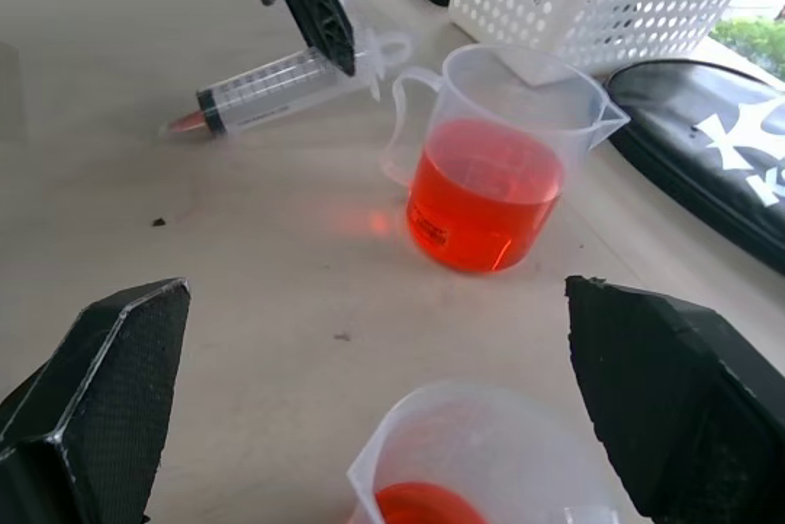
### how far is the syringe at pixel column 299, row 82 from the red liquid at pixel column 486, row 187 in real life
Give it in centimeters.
Estimated: 15.6 cm.

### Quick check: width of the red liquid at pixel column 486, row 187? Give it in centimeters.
The red liquid at pixel column 486, row 187: about 7.6 cm.

